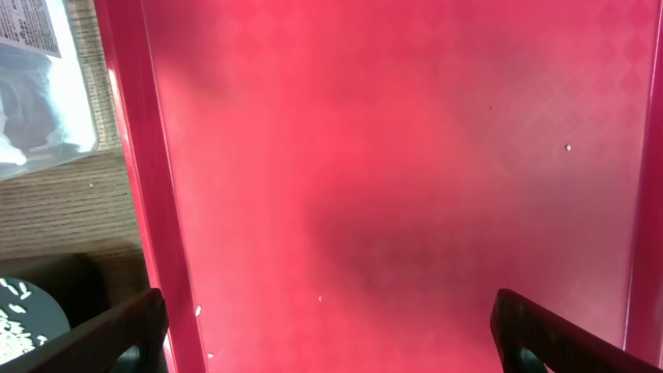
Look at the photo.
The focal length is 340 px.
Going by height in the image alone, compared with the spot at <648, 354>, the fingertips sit higher.
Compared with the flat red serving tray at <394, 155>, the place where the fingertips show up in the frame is lower.
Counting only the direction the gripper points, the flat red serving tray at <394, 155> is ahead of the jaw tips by 106 millimeters.
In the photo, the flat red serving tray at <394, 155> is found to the right of the gripper.
